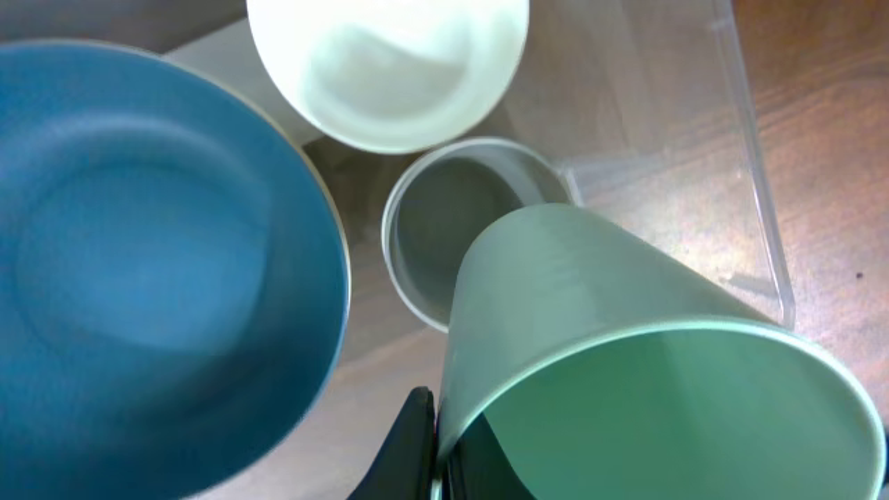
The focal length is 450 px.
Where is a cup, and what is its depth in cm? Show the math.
Pixel: (479, 178)
Edges: (395, 282), (527, 147)
Span in the image = sqrt((527 - 395)**2 + (282 - 147)**2) = 189 px
Physical span ~ 11.7 cm
Depth = focal length * physical span / span in the image = 450 * 11.7 / 189 = 27.9 cm
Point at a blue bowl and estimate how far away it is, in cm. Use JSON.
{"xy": [174, 263], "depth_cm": 23.9}
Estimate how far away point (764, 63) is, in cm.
30.2
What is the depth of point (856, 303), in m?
0.36
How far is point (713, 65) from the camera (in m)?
0.30
